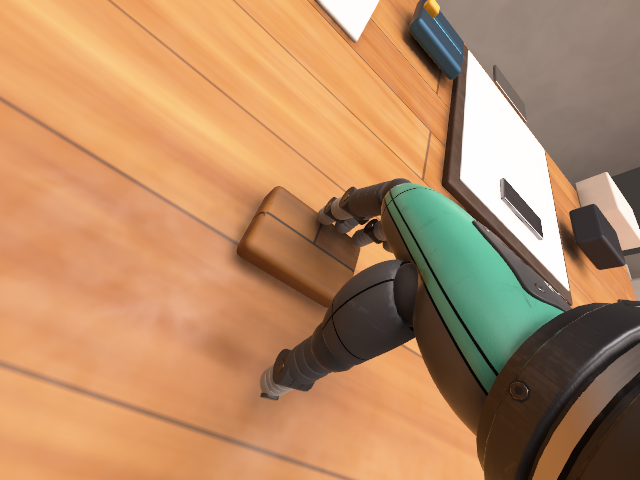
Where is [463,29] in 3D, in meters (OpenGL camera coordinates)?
(1.423, 2.088, -2.905)

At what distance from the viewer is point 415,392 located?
266mm

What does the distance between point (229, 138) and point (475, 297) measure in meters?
0.22

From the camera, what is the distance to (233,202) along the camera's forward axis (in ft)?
0.72

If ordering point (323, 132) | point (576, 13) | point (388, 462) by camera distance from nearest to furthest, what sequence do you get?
point (388, 462) < point (323, 132) < point (576, 13)

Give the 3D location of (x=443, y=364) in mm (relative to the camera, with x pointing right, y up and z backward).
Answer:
(32, -32, -76)

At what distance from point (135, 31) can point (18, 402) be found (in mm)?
241

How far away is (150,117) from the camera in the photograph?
20.2 cm

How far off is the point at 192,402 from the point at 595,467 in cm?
17.6

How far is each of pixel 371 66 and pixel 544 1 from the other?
11.278 ft

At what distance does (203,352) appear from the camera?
0.579 feet

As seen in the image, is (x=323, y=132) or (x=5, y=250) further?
(x=323, y=132)

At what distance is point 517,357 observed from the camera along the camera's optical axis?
63 millimetres

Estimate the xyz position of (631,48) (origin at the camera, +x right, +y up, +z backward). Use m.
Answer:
(2.818, 1.732, -2.649)

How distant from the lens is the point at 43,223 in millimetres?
152

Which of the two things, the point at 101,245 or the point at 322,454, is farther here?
the point at 322,454

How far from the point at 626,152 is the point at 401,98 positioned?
4.54 m

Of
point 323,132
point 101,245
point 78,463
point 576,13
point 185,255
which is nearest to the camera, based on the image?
point 78,463

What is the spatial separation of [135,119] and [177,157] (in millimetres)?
34

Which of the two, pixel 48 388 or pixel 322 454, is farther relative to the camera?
pixel 322 454

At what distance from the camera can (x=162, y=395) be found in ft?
0.52

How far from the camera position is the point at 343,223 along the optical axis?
0.23 m

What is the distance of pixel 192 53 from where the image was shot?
239 mm
